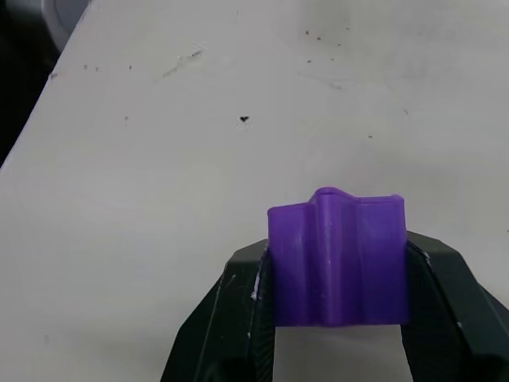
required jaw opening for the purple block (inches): 1.2
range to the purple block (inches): 3.0
